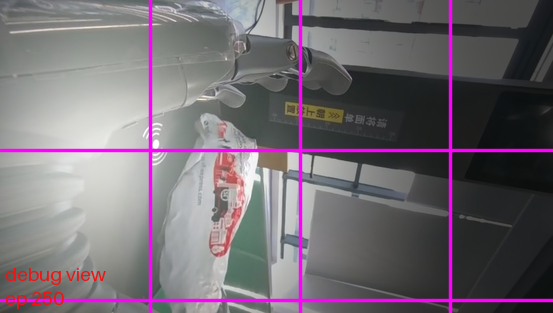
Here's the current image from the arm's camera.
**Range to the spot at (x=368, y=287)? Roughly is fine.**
2.2 m

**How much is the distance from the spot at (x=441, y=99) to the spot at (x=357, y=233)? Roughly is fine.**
1.9 m

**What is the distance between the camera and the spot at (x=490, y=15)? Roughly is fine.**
1.5 m

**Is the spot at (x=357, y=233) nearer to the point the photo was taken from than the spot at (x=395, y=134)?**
no

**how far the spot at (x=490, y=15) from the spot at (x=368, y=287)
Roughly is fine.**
2.0 m

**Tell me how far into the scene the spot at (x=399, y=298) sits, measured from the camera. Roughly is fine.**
2.2 m

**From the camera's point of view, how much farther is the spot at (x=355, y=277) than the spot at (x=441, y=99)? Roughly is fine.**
1.9 m

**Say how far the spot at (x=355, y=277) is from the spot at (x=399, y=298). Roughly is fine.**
0.4 m

